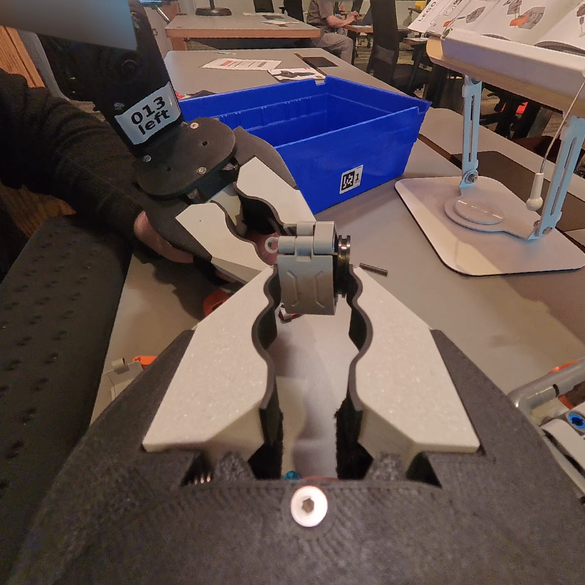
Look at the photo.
the spot at x=337, y=503 camera distance (m):
0.049
nearer item, the spot at x=370, y=349 vs the spot at x=428, y=302:
spot at x=370, y=349
the spot at x=438, y=418 depth from viewpoint (m):
0.065
camera range to the spot at x=100, y=448 (m):
0.064
